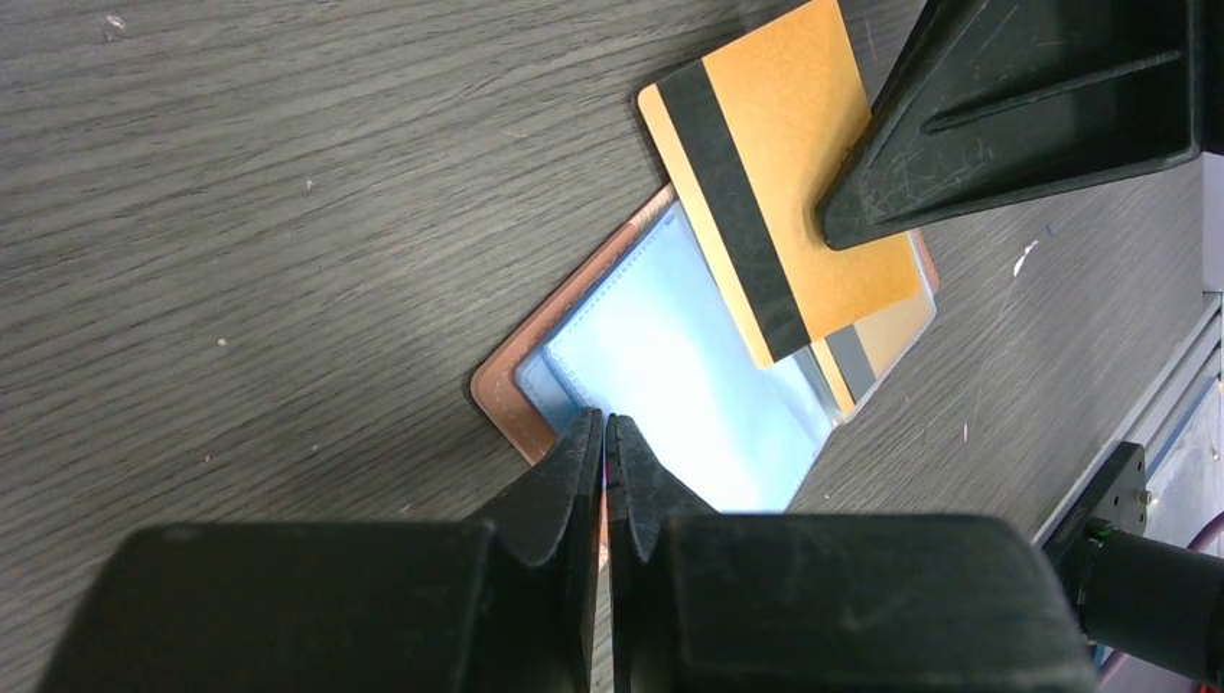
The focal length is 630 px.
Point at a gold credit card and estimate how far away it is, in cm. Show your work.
Position in the image: (758, 114)
Opposite edges: (732, 42), (855, 322)
Size in pixels = sqrt((855 - 732)^2 + (322 - 42)^2) = 306 px
Physical size: about 8.4 cm
Distance = focal length * physical size / size in pixels = 630 * 8.4 / 306 = 17.3 cm
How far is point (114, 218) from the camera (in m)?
0.100
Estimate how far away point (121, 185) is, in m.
0.100
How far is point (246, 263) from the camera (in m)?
0.111
